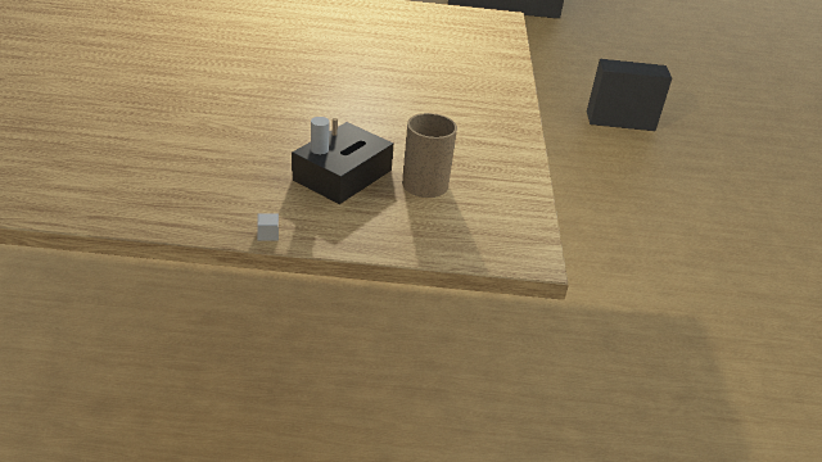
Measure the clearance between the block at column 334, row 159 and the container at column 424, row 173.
25 mm.

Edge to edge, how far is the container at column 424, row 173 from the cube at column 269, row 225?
208 mm.

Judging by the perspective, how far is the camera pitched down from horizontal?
37 degrees.

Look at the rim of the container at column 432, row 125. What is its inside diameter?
65 mm.

